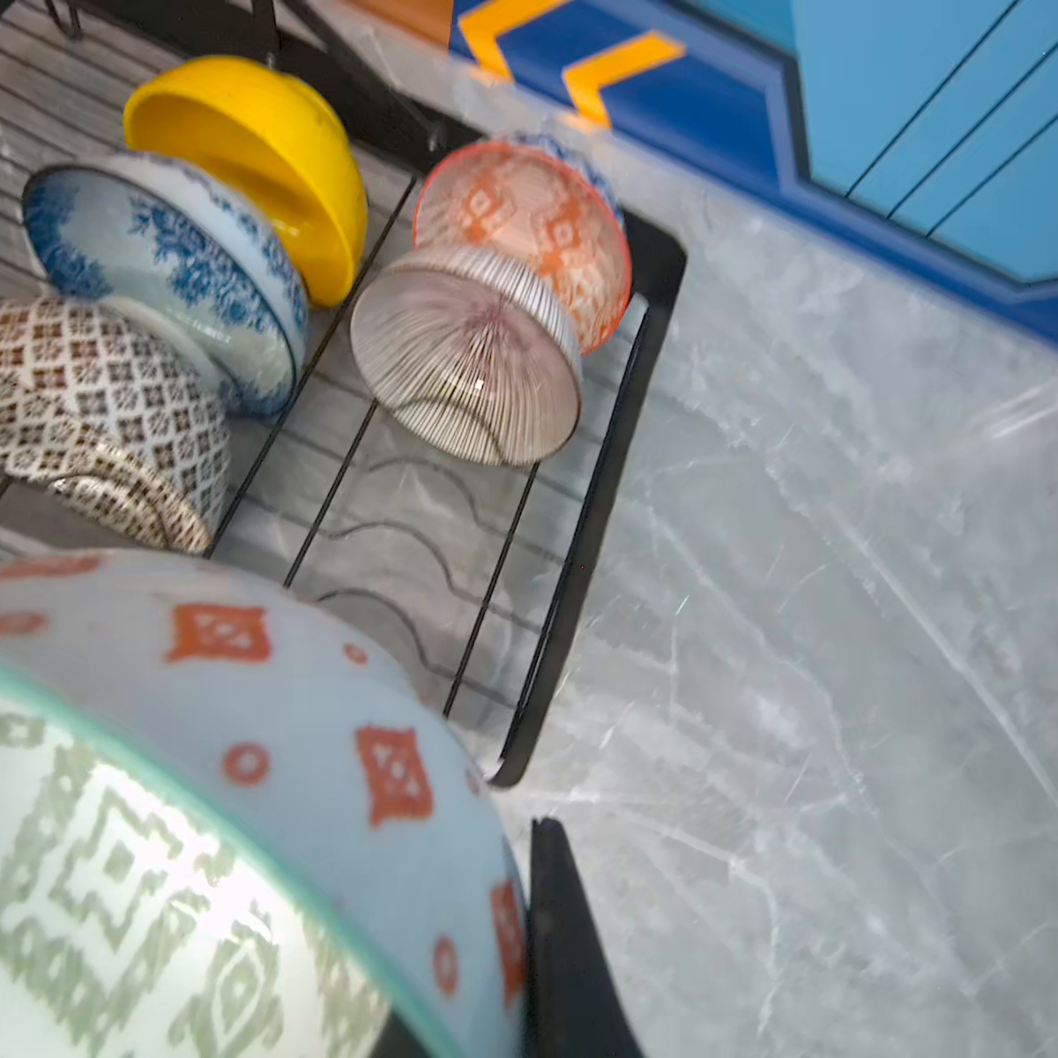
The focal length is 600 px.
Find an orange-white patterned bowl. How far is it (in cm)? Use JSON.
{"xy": [512, 196], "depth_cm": 32.8}
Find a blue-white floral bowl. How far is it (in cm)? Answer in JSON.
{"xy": [147, 236], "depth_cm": 27.8}
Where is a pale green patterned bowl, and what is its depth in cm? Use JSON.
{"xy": [107, 813], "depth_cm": 11.4}
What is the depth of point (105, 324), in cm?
20.8
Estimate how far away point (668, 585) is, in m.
0.346
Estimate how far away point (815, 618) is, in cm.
36.1
